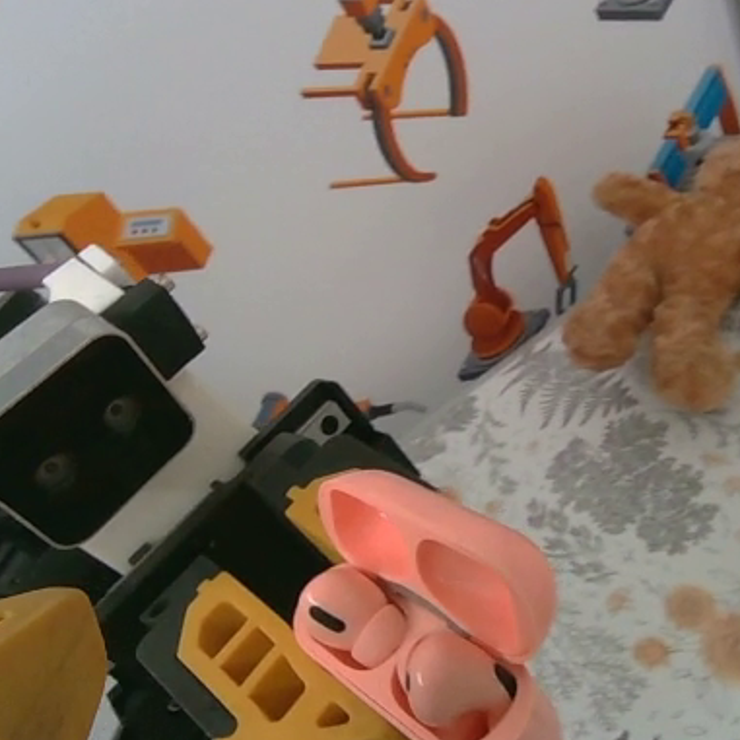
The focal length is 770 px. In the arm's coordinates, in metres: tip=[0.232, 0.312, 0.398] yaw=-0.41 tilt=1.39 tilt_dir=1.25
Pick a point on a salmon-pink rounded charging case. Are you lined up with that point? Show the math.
Salmon-pink rounded charging case: at (453, 568)
Going straight down, the gripper lands: below the image
Offset right in the image ≈ -0.019 m
Offset up in the image ≈ 0.033 m
Image right, in the arm's axes = (cos(yaw), sin(yaw)) = (cos(-0.41), sin(-0.41)) = (0.917, -0.399)
Image up, in the arm's axes = (-sin(yaw), cos(yaw)) = (0.399, 0.917)
Move = offset right · image right + offset up · image up = -0.019 · (0.917, -0.399) + 0.033 · (0.399, 0.917) = (-0.004, 0.038) m
Target = tip + move = (0.232, 0.312) + (-0.004, 0.038) = (0.228, 0.350) m
Length of the move = √((-0.004)² + 0.038²) = 0.038 m
Lined up (within 0.02 m)? 0.038 ≥ 0.02, so no
